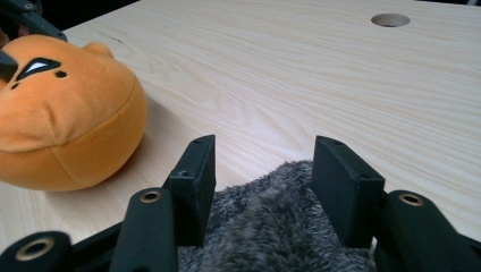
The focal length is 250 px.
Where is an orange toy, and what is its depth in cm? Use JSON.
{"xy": [74, 101], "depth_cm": 15.6}
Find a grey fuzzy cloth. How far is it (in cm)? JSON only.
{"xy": [271, 235], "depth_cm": 11.0}
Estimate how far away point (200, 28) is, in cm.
42.6
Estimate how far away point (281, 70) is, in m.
0.295
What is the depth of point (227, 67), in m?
0.319
